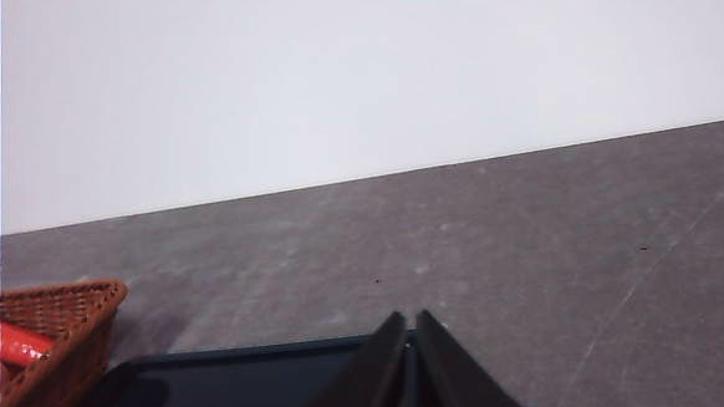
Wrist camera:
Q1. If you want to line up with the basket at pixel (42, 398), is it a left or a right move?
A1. left

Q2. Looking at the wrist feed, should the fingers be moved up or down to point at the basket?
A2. down

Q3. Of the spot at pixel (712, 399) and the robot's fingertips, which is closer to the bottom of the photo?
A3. the spot at pixel (712, 399)

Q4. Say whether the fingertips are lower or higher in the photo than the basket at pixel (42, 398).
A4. higher

